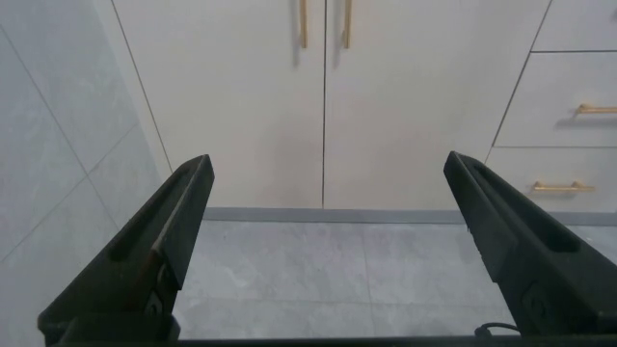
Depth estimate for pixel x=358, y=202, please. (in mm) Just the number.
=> 913
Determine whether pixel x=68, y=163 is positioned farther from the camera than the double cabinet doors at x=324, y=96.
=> No
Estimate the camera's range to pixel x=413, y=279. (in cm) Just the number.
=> 86.8
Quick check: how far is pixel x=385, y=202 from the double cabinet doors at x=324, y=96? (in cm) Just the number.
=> 37.7
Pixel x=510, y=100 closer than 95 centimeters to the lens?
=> Yes
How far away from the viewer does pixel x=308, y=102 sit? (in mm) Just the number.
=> 711
